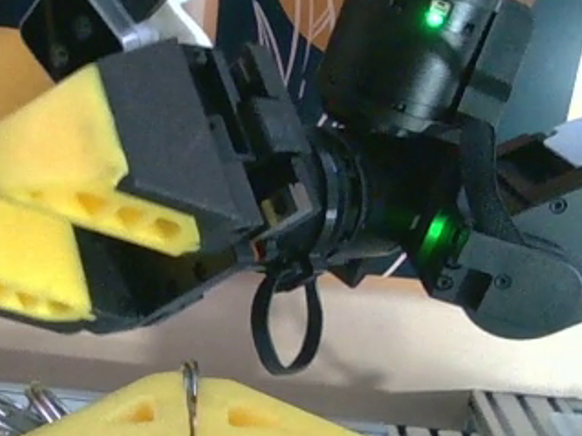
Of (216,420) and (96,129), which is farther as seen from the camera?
(96,129)

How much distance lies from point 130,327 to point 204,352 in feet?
1.587

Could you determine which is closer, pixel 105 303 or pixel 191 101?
pixel 191 101

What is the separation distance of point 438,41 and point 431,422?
574 mm

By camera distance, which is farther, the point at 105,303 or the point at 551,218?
the point at 551,218

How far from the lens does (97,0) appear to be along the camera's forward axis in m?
0.251

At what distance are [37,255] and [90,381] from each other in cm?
54.4

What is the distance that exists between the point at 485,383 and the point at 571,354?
0.084 metres

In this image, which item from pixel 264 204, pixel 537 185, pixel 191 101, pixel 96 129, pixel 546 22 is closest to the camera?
pixel 96 129

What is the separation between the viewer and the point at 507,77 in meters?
0.285

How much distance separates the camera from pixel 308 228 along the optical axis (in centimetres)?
25.8

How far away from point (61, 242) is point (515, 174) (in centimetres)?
18.8

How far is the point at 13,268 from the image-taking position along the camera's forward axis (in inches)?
8.60

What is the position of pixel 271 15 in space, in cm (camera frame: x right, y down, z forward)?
(-1.7, -17.2, 61.0)

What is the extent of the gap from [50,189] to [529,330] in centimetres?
20.2

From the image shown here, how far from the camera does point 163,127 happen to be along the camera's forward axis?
0.189 metres

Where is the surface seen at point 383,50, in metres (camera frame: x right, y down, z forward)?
(0.033, -0.062, 0.269)

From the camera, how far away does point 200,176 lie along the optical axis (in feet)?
0.628

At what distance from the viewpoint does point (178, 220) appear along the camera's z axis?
19.2 cm

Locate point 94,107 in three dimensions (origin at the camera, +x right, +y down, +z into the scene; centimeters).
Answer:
(-5.0, -2.8, 17.7)

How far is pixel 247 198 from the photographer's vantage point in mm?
208

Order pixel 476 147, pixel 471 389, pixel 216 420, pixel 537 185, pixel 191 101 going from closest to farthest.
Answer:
pixel 216 420 → pixel 191 101 → pixel 476 147 → pixel 537 185 → pixel 471 389

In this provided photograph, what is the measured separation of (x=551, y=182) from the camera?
0.984ft
